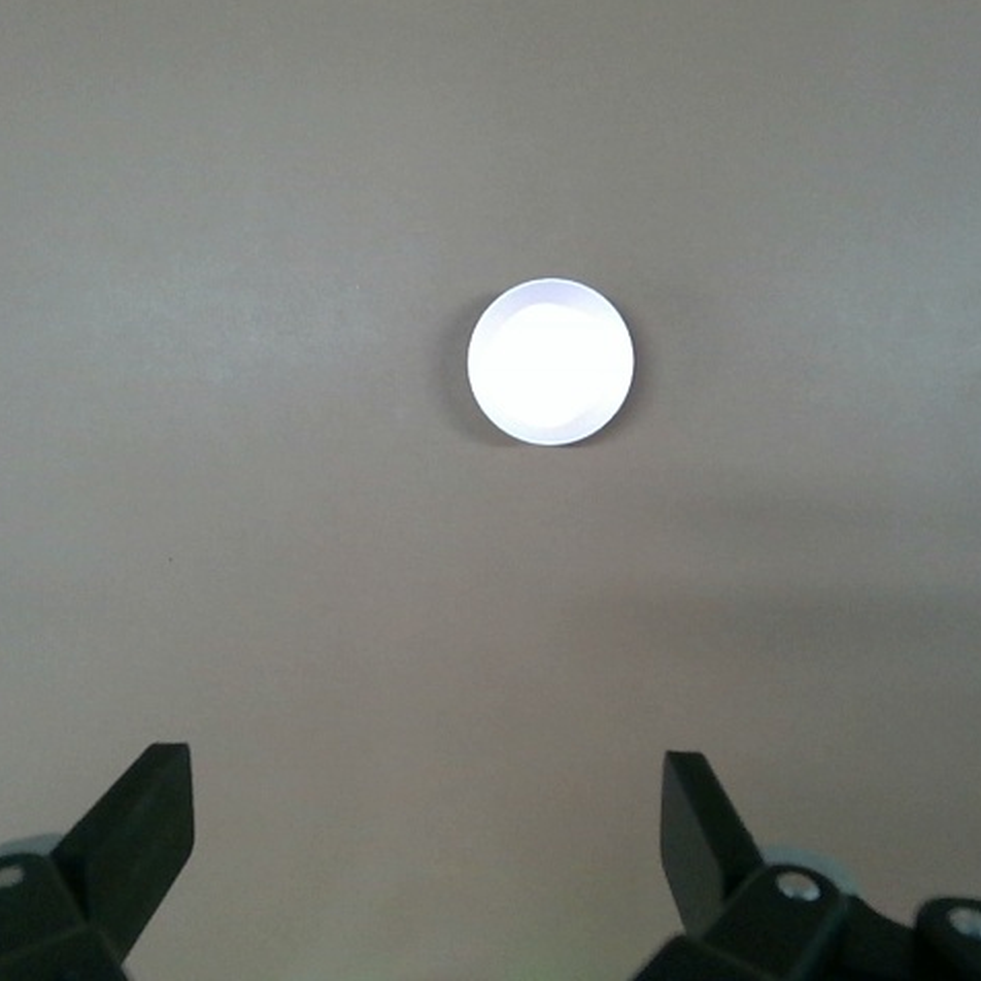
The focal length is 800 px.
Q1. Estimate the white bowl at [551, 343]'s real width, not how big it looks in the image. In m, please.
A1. My estimate is 0.123 meters.

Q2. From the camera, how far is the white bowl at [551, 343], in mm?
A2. I'd say 612 millimeters.

